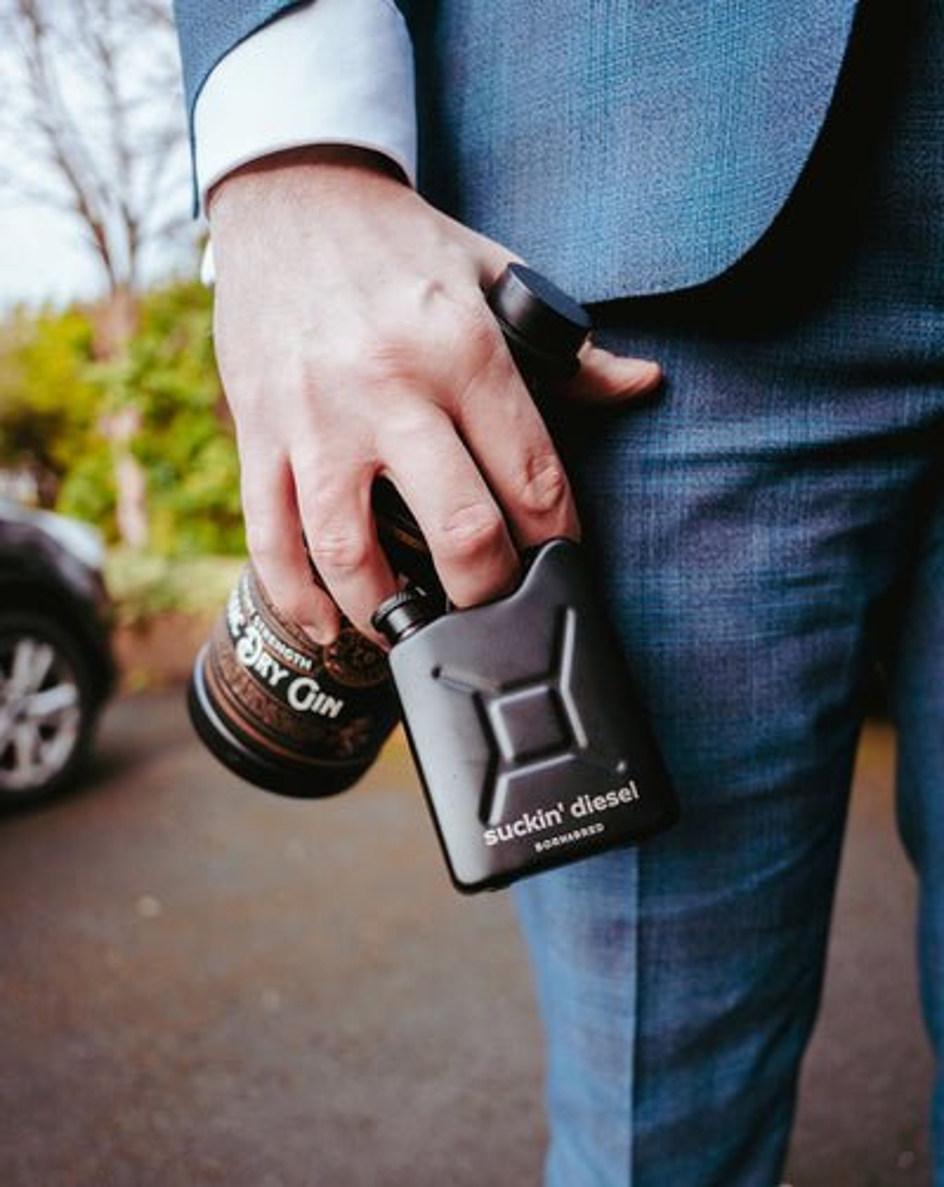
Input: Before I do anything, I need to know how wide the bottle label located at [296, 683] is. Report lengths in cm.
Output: 7.7cm
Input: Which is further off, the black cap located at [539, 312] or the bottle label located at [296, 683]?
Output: the bottle label
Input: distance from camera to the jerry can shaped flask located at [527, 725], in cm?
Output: 40.0cm
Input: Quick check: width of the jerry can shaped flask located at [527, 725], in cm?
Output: 8.5cm
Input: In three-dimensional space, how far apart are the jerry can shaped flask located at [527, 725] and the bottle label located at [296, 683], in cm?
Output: 11.7cm
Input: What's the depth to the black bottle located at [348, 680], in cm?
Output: 47.9cm
